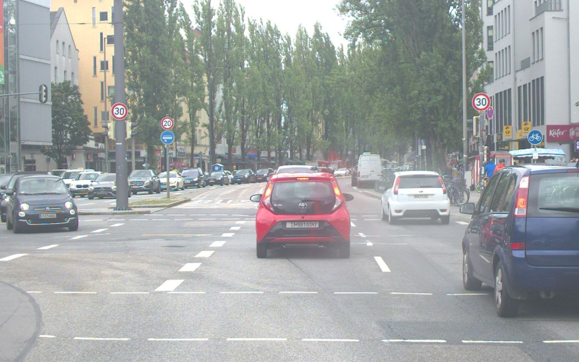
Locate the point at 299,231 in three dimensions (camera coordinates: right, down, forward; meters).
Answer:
(0.17, 0.83, 19.43)

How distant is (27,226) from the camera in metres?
30.3

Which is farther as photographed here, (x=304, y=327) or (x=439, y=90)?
(x=439, y=90)

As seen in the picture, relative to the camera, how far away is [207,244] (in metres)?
24.3

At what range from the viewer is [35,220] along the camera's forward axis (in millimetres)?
29969

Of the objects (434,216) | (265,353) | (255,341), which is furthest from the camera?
(434,216)

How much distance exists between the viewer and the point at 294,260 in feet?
64.1

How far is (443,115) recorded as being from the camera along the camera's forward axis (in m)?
79.8

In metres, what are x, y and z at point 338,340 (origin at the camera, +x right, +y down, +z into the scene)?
(0.44, 1.43, 10.61)

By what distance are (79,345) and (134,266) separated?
28.7ft

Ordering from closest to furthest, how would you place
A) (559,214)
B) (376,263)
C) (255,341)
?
(255,341), (559,214), (376,263)

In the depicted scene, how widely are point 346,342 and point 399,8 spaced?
68872mm

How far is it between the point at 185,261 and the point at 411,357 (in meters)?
10.1

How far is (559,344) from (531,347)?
0.39 meters

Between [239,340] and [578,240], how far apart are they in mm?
3405

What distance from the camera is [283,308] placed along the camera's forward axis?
1307 cm

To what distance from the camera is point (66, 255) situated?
2131cm

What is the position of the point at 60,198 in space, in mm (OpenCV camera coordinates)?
(-5854, 432, 30040)

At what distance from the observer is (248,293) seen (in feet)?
47.5

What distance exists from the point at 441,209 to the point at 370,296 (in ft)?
55.9

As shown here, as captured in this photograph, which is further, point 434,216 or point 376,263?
point 434,216

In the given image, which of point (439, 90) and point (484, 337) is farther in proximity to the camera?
point (439, 90)

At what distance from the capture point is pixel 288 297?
14.3 meters
